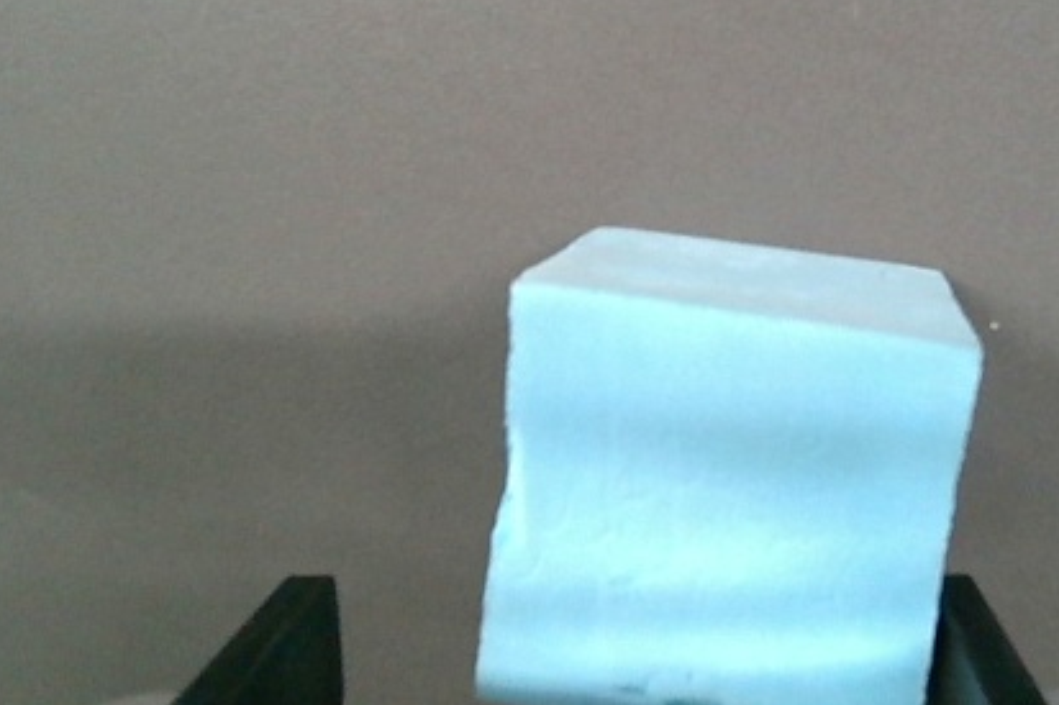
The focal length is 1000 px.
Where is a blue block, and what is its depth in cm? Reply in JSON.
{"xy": [739, 416], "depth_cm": 12.7}
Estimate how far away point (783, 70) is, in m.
0.17
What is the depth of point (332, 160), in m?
0.19
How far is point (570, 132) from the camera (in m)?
0.18
